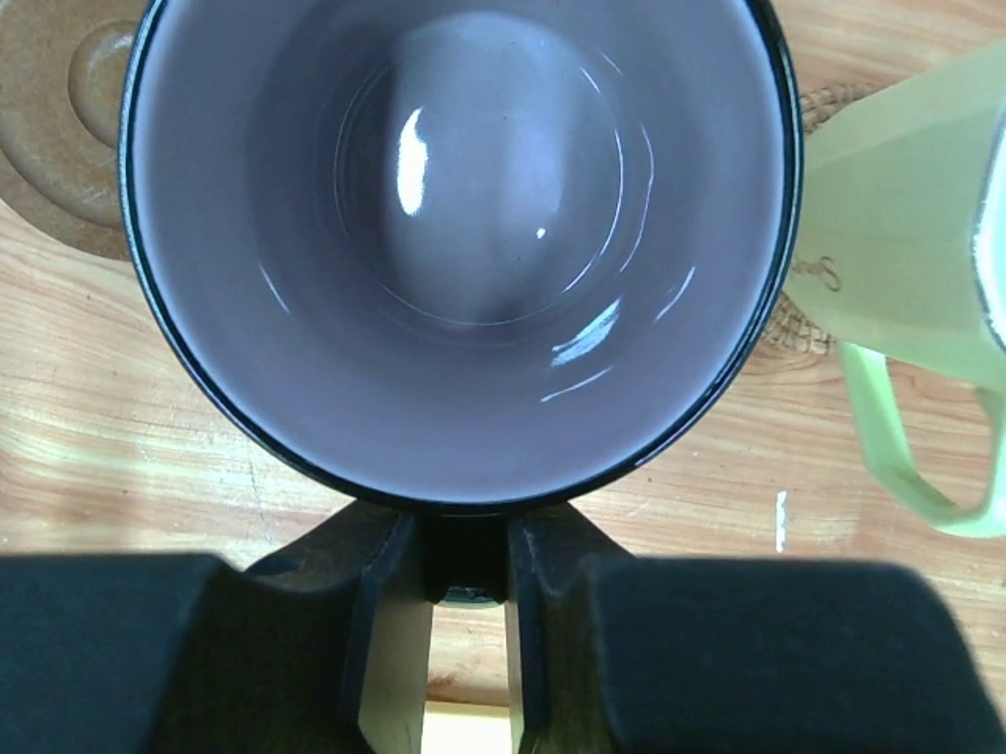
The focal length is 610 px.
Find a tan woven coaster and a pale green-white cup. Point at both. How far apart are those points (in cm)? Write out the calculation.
Tan woven coaster: at (791, 330), depth ≈ 22.8 cm
Pale green-white cup: at (899, 266), depth ≈ 13.3 cm
Gap in the image plane ≈ 2.3 cm
Depth gap = 22.8 − 13.3 = 9.5 cm
Straight-line distance = √(gap in the image plane² + depth gap²) = √(2.3² + 9.5²) = 9.8 cm
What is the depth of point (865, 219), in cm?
14.3
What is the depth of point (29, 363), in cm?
21.6
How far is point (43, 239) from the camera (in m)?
0.209
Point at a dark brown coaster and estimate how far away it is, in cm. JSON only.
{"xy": [65, 51], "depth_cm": 19.1}
